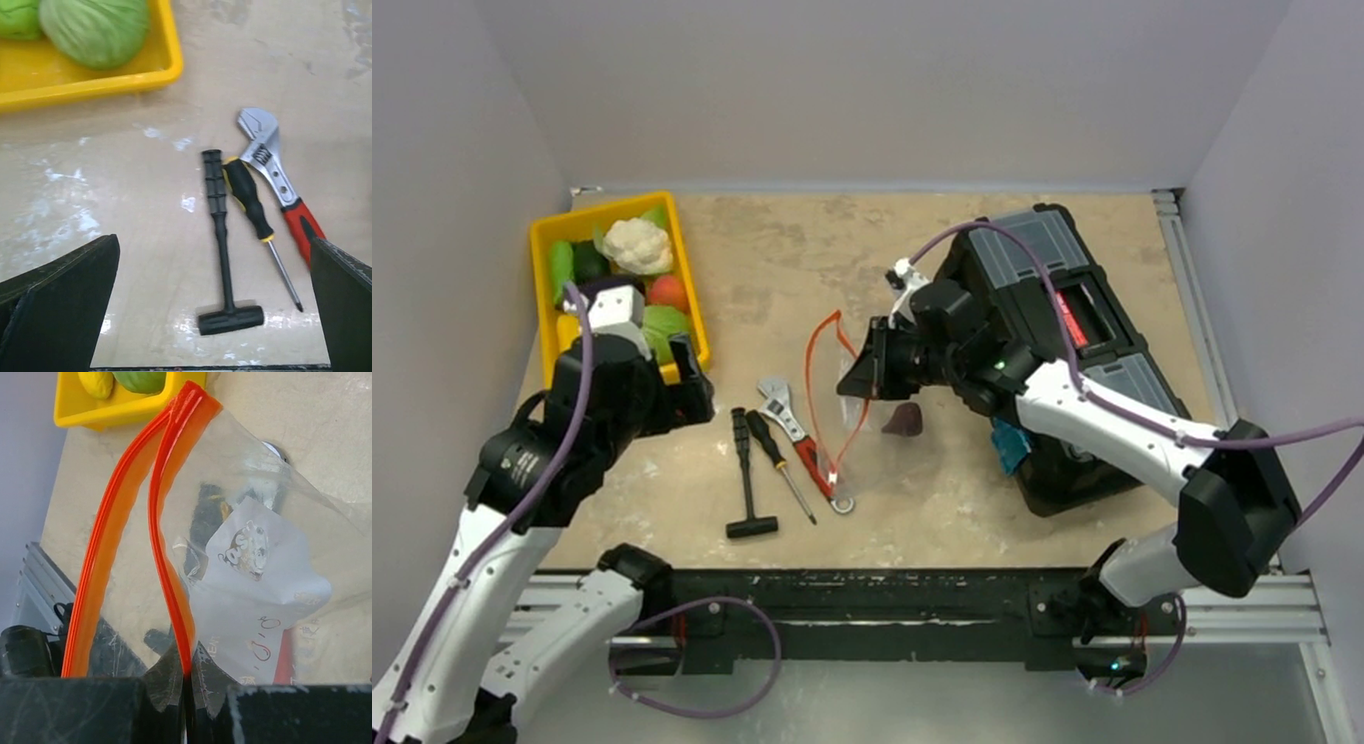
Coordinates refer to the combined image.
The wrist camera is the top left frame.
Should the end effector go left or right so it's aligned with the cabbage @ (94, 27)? left
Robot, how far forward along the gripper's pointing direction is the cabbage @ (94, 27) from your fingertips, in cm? about 22.2 cm
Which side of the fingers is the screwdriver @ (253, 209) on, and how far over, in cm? 3.4 cm to the right
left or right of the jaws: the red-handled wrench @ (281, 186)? right
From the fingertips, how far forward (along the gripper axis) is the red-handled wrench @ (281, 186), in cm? about 18.6 cm
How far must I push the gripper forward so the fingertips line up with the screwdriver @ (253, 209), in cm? about 15.1 cm
